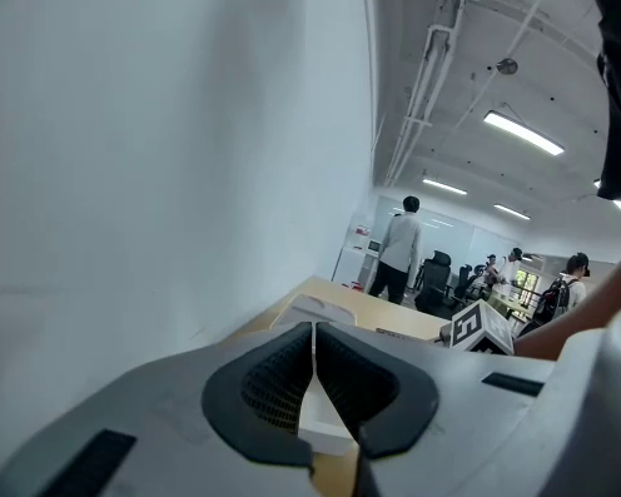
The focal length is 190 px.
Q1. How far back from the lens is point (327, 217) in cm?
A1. 104 centimetres

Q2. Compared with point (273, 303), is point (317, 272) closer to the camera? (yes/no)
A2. no

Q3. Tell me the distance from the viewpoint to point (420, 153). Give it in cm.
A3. 428 centimetres

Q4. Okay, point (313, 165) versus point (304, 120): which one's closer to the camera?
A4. point (304, 120)

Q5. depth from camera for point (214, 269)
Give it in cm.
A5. 32 centimetres

